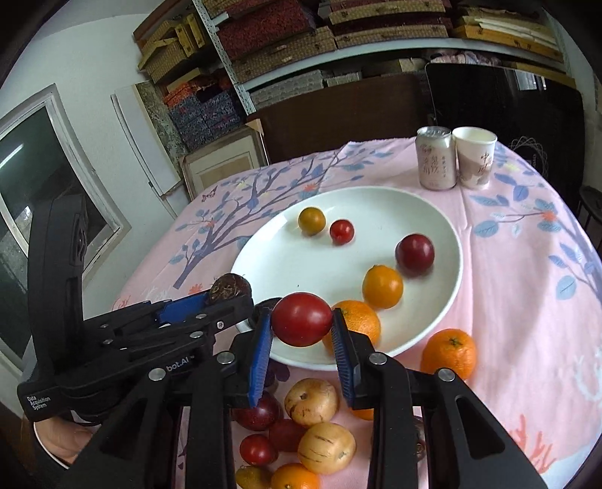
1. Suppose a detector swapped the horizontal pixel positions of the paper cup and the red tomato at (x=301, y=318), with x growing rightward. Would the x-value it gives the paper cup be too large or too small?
too small
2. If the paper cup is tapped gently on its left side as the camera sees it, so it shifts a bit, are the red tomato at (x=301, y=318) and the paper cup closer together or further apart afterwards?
further apart
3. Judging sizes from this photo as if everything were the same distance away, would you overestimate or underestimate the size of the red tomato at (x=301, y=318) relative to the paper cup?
overestimate
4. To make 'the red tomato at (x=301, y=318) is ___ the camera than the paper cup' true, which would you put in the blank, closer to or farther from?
closer to
